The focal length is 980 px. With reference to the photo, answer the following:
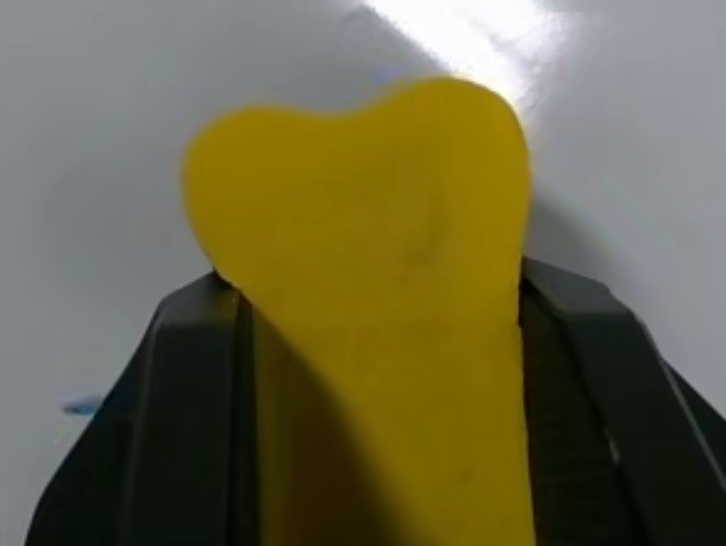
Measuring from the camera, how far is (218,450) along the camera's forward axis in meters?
0.069

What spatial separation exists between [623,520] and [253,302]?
0.038m

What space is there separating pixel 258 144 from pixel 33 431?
72 millimetres

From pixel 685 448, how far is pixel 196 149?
50 mm

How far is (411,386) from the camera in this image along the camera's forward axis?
0.089m

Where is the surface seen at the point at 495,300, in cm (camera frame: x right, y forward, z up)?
(1.2, 8.9, -0.2)

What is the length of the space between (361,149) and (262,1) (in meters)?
0.055

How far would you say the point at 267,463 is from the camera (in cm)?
8.9

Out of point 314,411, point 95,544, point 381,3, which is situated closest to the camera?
point 95,544

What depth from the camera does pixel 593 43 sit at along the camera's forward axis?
127 mm

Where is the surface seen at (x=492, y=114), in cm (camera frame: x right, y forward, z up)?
(1.2, 9.2, 1.5)

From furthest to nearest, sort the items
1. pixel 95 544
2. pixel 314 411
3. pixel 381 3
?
pixel 381 3, pixel 314 411, pixel 95 544

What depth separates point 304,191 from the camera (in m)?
0.091

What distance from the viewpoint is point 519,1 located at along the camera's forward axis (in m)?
0.130

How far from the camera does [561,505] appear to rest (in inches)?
3.15

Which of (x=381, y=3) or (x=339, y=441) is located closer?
(x=339, y=441)

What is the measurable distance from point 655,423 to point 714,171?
0.061 m

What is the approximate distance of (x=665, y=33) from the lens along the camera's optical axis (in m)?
0.125

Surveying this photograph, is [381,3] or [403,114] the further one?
[381,3]

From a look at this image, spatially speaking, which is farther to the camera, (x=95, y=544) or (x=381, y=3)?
(x=381, y=3)

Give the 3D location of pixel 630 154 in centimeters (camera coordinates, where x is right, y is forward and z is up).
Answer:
(3.4, 12.5, 1.5)

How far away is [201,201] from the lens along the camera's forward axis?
0.092 metres
